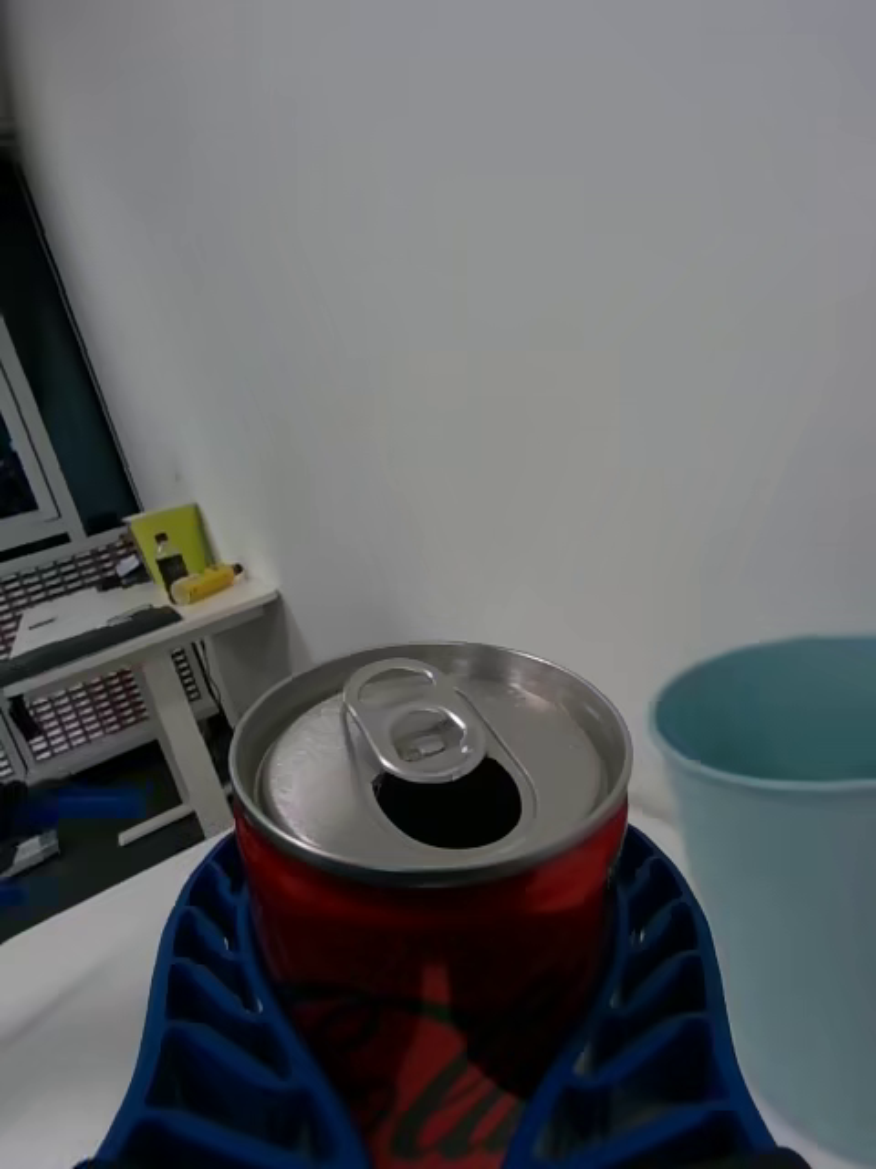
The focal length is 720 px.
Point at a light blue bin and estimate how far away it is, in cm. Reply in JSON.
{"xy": [807, 996], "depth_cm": 33.8}
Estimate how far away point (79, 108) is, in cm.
172.0
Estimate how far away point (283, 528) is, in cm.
145.4
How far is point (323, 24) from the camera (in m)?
0.72
